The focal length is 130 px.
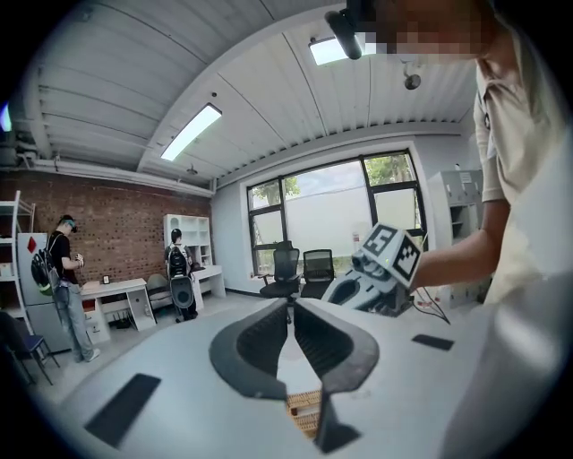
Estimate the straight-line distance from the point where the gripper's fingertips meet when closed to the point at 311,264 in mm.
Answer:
2217

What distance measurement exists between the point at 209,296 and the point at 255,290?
1.24 meters

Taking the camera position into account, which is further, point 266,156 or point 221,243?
point 221,243

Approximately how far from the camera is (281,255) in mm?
2415

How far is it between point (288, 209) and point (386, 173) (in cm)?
209.1

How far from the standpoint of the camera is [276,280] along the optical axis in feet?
7.74

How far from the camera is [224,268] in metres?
3.27

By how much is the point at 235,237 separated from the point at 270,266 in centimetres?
108.9

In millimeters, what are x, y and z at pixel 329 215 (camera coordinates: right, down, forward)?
(792, -296, 2548)

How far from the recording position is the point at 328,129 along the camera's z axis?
193.8cm

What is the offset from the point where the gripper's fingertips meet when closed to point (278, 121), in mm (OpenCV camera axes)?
(-147, -1687, 1579)

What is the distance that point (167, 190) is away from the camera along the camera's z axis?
241.0 cm

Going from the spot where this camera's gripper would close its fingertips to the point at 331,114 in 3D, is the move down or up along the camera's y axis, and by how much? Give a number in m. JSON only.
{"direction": "up", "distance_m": 1.793}

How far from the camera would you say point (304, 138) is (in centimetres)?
215.2

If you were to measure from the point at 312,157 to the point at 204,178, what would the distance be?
2.73 m

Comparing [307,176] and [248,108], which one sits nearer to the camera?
[248,108]

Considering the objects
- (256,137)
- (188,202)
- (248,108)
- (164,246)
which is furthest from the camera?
(188,202)

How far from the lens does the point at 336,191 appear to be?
2488 mm

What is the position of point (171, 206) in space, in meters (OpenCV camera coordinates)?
(-2.661, -0.553, 2.492)

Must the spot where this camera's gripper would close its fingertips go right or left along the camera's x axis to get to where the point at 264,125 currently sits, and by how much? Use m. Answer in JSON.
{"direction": "left", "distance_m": 0.370}

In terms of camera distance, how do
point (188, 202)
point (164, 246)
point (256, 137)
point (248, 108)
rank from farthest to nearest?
1. point (188, 202)
2. point (164, 246)
3. point (256, 137)
4. point (248, 108)

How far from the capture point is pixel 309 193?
2.71 metres

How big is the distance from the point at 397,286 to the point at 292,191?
9.414ft

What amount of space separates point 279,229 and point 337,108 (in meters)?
2.45

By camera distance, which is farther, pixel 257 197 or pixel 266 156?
pixel 257 197

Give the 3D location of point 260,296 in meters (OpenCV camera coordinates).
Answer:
(-0.604, 1.453, 2.792)

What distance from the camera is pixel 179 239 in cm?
186.2
